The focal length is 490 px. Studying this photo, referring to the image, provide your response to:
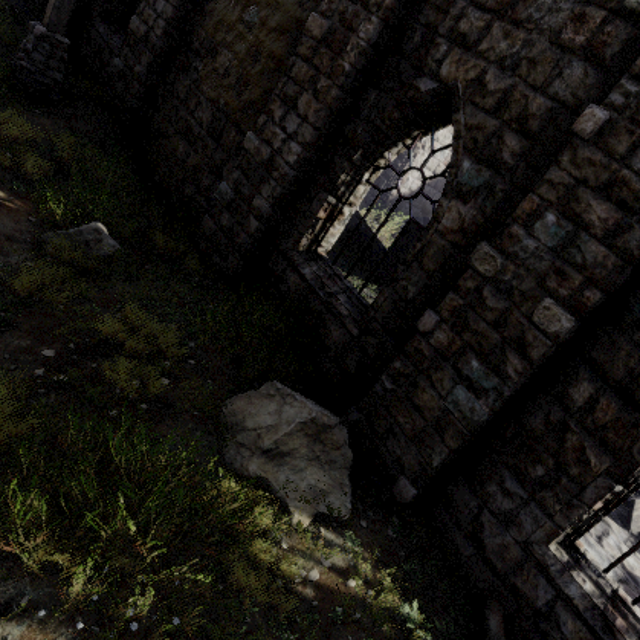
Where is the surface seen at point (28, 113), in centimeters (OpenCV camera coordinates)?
(-520, -371, 954)

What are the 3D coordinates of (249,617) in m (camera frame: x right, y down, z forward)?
(-0.54, 2.36, 3.87)

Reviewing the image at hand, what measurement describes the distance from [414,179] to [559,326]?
14230 millimetres

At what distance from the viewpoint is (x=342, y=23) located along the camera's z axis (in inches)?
278

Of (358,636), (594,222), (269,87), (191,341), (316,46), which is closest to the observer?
(358,636)

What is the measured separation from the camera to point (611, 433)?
4.54 metres

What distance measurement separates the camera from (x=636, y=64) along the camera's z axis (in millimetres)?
4394

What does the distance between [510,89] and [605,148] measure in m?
1.57

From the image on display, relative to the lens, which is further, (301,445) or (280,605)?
(301,445)

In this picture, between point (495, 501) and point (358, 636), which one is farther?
point (495, 501)

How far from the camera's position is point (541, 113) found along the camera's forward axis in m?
5.30

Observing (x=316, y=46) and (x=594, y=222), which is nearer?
(x=594, y=222)

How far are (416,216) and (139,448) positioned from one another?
17196 millimetres

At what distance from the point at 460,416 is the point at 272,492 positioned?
2159mm

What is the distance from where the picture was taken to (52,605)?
3.29 meters

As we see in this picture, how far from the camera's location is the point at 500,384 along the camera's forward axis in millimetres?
5017

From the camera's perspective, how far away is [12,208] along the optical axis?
772cm

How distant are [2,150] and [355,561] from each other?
27.1 ft

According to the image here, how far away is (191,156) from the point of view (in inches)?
393

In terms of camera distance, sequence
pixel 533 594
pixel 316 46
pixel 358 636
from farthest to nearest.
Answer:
pixel 316 46, pixel 533 594, pixel 358 636

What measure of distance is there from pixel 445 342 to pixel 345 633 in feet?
10.0

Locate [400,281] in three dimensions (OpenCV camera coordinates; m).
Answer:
(1.09, -0.49, 6.38)

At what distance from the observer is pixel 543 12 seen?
212 inches
